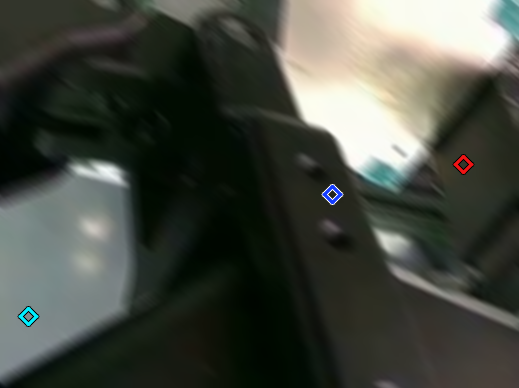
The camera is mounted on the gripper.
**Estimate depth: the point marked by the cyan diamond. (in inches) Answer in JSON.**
{"answer_in": 9.9}

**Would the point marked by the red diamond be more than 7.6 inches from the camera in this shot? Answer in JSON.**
{"answer": false}

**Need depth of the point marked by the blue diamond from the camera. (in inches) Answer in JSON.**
{"answer_in": 3.4}

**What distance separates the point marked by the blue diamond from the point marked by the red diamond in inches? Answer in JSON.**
{"answer_in": 2.7}

